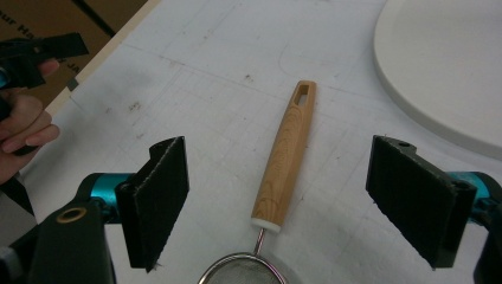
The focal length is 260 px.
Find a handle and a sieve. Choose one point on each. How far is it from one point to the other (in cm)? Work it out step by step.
Handle: at (290, 143), depth ≈ 18.2 cm
Sieve: at (243, 268), depth ≈ 16.9 cm
Difference in the image plane ≈ 8.8 cm
Depth difference = 18.2 − 16.9 = 1.3 cm
Distance = √(difference in the image plane² + depth difference²) = √(8.8² + 1.3²) = 8.9 cm
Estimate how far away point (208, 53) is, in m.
0.312
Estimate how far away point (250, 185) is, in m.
0.198
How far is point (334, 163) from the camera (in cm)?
17.9
